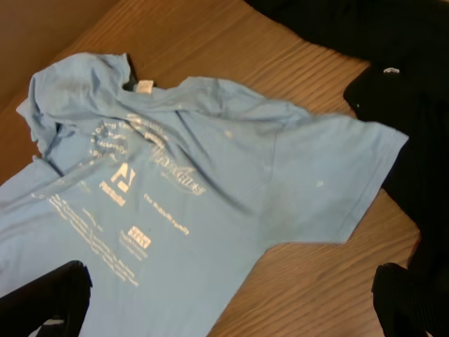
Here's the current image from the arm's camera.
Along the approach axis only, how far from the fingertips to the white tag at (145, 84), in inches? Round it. about 17 in
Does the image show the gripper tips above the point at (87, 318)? yes
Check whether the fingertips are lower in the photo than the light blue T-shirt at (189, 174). yes
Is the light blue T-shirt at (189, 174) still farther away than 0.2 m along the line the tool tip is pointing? yes
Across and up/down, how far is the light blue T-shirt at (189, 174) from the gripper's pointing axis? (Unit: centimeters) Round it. 7 cm to the left, 13 cm down
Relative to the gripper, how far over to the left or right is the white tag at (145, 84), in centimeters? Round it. 14 cm to the left
